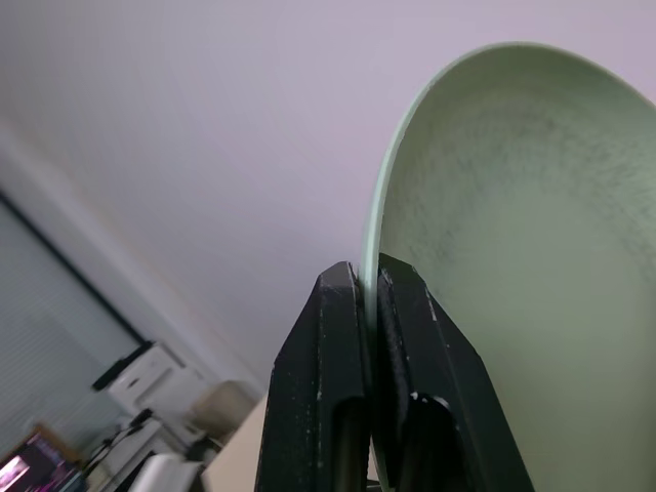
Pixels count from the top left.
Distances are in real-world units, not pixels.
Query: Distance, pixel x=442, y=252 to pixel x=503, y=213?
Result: roughly 3.6 cm
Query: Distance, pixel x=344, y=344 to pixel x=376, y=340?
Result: roughly 1.2 cm
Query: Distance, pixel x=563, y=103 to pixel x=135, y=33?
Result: roughly 94.5 cm
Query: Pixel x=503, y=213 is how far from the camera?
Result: roughly 14.2 cm
